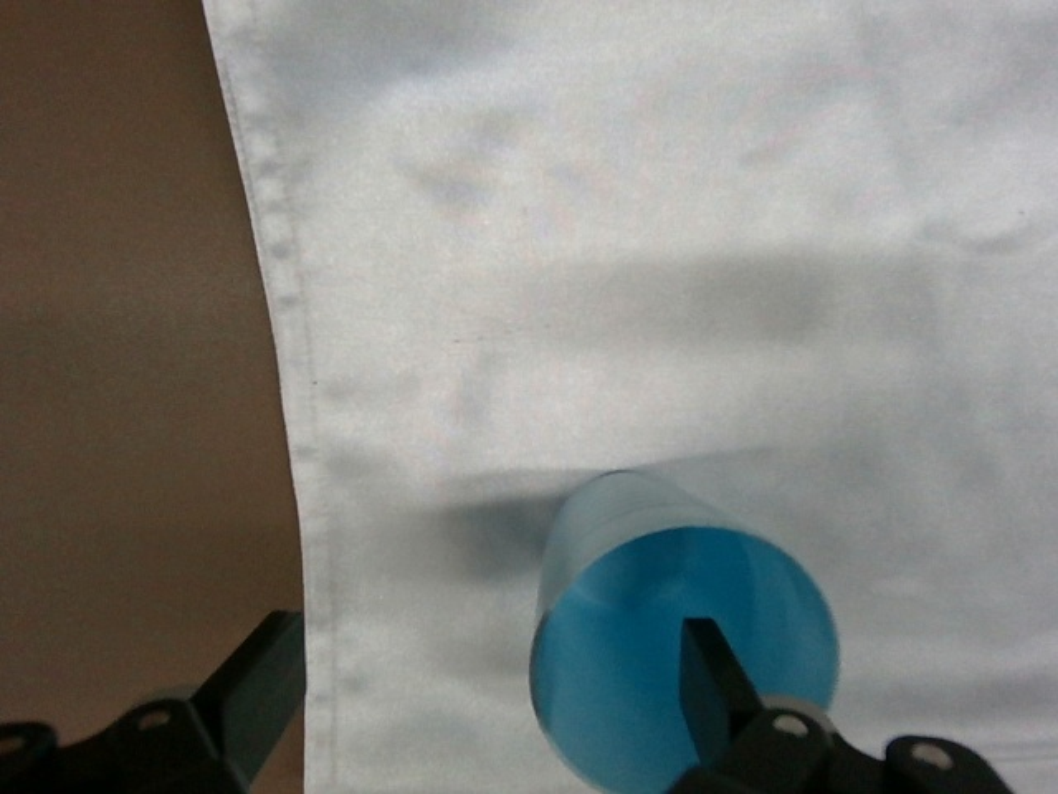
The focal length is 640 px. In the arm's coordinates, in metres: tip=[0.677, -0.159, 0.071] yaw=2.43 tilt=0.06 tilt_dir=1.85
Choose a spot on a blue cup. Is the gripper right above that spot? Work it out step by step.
Blue cup: pixel (640, 558)
Spot straight below the gripper: (496, 554)
Error right in the image ≈ 0.052 m
Error up in the image ≈ -0.002 m
Image right, in the arm's axes = (cos(yaw), sin(yaw)) = (cos(2.43), sin(2.43)) = (-0.757, 0.653)
Image up, in the arm's axes = (-sin(yaw), cos(yaw)) = (-0.653, -0.757)
Move = error right × image right + error up × image up = 0.052 × (-0.757, 0.653) + (-0.002) × (-0.653, -0.757) = (-0.038, 0.035) m
New position = tip + move = (0.677, -0.159) + (-0.038, 0.035) = (0.639, -0.124) m
Distance to move = √((-0.038)² + 0.035²) = 0.052 m
Lined up (within 0.02 m)? 0.052 ≥ 0.02, so no
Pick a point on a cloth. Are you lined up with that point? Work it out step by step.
Cloth: pixel (729, 248)
Spot straight below the gripper: (496, 554)
Error right in the image ≈ 0.084 m
Error up in the image ≈ 0.107 m
Image right, in the arm's axes = (cos(yaw), sin(yaw)) = (cos(2.43), sin(2.43)) = (-0.757, 0.653)
Image up, in the arm's axes = (-sin(yaw), cos(yaw)) = (-0.653, -0.757)
Move = error right × image right + error up × image up = 0.084 × (-0.757, 0.653) + 0.107 × (-0.653, -0.757) = (-0.133, -0.026) m
New position = tip + move = (0.677, -0.159) + (-0.133, -0.026) = (0.544, -0.185) m
Distance to move = √((-0.133)² + (-0.026)²) = 0.136 m
Lined up (within 0.02 m)? 0.136 ≥ 0.02, so no
